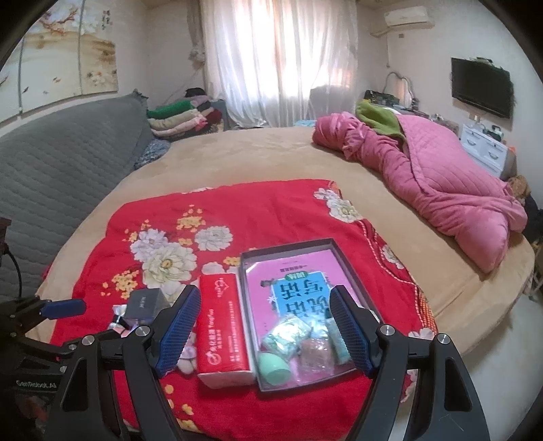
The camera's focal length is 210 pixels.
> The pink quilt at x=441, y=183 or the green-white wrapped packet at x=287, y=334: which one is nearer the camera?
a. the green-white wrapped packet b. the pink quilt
a
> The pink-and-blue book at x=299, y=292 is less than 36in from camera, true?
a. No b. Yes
b
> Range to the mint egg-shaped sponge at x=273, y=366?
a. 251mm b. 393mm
a
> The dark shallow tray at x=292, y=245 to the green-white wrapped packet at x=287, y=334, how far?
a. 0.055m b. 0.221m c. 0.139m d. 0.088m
b
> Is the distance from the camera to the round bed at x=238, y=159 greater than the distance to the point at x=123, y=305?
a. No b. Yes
b
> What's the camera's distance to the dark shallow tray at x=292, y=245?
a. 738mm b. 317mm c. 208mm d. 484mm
d
